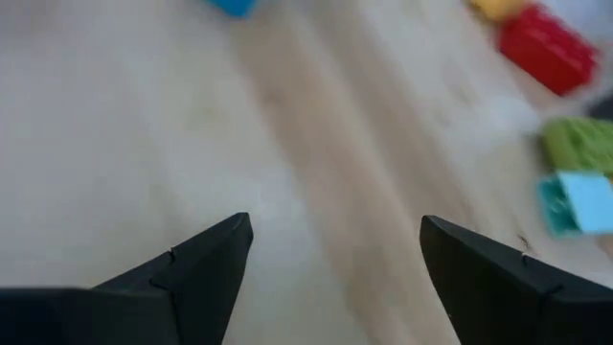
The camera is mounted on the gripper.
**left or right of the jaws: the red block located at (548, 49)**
right

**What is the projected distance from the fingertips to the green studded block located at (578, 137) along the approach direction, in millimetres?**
77

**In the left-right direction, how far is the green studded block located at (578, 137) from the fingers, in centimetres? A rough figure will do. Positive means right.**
14

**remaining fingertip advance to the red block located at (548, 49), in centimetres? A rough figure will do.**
11

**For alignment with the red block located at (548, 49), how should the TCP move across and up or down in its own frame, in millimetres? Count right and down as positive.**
136, -60

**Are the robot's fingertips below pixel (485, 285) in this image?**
no

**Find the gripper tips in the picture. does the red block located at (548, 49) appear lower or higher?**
higher

